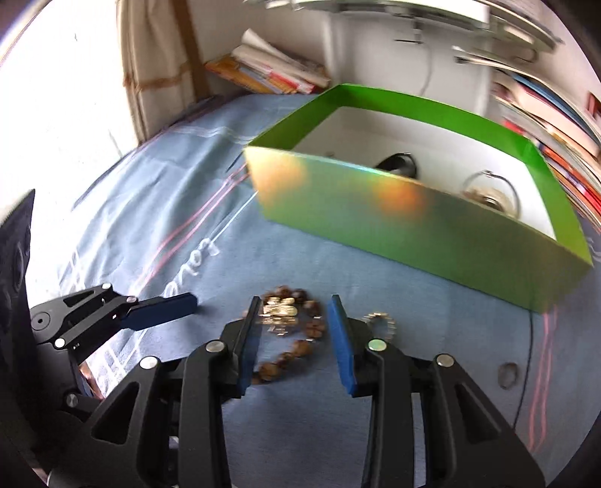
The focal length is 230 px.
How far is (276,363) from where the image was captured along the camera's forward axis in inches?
4.94

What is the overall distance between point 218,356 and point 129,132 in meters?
0.585

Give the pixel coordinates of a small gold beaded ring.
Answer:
(381, 322)

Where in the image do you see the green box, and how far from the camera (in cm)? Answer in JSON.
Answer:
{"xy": [413, 225], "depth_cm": 12.8}

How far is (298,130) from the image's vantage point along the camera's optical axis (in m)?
0.203

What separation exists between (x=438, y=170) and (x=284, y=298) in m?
0.228

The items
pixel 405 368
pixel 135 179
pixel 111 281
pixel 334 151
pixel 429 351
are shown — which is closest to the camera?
pixel 405 368

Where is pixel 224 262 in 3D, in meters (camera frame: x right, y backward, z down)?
(-0.059, -0.183, 0.015)

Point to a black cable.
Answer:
[529, 356]

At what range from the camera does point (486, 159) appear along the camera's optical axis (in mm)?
209

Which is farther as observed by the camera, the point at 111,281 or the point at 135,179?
the point at 135,179

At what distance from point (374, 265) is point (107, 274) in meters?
0.265

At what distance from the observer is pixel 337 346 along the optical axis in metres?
0.090

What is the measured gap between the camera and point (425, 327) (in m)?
0.130

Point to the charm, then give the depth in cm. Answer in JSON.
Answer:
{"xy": [282, 311], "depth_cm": 13.7}

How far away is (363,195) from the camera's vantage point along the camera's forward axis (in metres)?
0.132

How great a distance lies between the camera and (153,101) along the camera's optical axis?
14.63 inches

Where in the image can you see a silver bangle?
(492, 191)

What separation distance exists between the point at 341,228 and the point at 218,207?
13.1 cm

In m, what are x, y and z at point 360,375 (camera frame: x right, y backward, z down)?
(0.022, -0.067, 0.045)

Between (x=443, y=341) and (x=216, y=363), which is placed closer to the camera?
(x=216, y=363)

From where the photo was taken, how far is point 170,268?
0.184 m
